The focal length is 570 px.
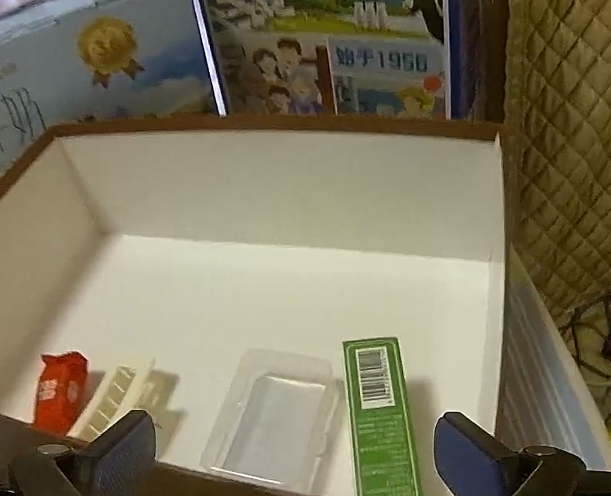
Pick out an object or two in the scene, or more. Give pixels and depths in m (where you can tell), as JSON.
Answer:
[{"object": "clear tray", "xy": [274, 414]}, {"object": "green carton", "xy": [382, 422], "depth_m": 0.271}]

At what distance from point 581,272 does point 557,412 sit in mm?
442

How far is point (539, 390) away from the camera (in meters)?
0.333

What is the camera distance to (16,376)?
395 millimetres

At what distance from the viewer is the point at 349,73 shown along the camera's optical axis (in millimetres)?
467

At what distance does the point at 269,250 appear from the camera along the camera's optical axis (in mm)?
458

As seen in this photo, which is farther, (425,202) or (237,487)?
(425,202)

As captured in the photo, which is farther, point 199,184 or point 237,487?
point 199,184

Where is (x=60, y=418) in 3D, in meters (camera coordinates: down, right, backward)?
(0.109, -0.159, -0.341)

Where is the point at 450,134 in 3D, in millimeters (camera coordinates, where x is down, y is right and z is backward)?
(-72, 91, -351)

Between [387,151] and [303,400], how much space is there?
16.8cm

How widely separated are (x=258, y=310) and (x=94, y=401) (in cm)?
13.5

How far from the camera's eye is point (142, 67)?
438 millimetres

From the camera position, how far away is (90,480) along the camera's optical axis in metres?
0.091

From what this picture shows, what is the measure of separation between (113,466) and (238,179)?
336mm

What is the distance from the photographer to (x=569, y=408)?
319 mm

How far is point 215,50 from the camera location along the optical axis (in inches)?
19.89

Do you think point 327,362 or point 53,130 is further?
point 53,130
